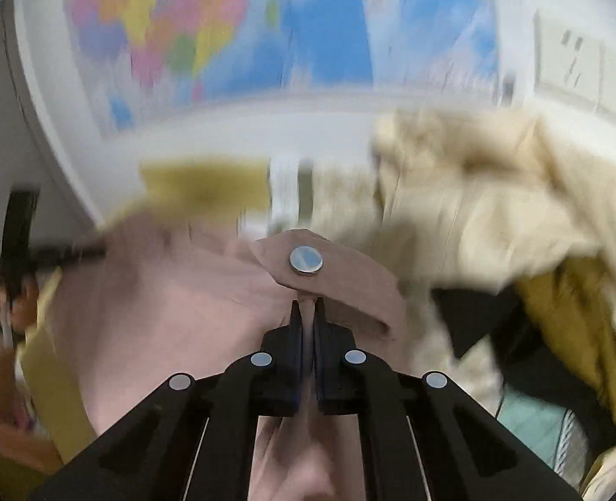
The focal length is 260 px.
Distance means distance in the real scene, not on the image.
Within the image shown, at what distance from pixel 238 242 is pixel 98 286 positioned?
0.174 m

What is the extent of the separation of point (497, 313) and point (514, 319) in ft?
0.061

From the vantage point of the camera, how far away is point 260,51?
0.831 ft

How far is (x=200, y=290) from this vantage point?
0.218m

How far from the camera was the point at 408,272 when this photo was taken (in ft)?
0.699

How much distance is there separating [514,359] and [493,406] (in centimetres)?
4.3

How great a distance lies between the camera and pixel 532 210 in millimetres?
140

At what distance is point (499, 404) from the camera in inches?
5.22

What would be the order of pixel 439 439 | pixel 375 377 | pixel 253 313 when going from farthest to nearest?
pixel 253 313 → pixel 375 377 → pixel 439 439

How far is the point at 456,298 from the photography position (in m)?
0.192

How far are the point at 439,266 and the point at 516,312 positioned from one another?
8.4 centimetres

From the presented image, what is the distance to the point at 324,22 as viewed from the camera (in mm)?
201

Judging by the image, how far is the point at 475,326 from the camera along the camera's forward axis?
0.173 m

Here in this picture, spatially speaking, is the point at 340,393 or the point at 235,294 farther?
the point at 235,294

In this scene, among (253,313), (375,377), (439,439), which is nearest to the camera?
(439,439)

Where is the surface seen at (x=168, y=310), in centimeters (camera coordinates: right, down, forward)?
(-12.5, 5.4, 20.8)

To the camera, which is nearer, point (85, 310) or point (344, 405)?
point (344, 405)

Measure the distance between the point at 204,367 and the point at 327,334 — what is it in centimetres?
13.0

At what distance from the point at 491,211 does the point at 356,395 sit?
16.8 cm

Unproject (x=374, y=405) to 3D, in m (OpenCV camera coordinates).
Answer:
(0.016, 0.037, 0.053)

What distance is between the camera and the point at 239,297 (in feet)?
0.680

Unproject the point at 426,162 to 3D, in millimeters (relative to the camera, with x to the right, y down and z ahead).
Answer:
(101, -75, 200)

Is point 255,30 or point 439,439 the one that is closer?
point 439,439
